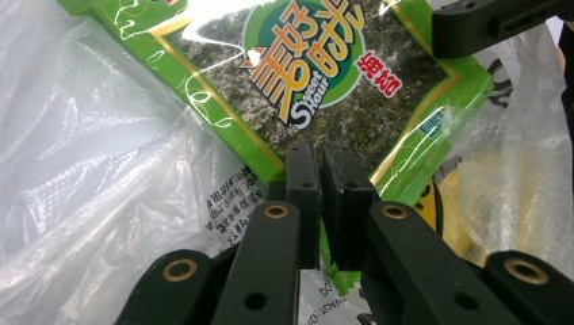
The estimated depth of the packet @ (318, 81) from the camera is 121 mm.
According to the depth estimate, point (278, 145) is 111 mm from the camera.
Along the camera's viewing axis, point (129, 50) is 107 mm out.
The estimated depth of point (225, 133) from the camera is 108 mm.
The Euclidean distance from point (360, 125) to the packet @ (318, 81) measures 25 mm.
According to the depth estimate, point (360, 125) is 117 mm from the camera.
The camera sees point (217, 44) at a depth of 114 mm.
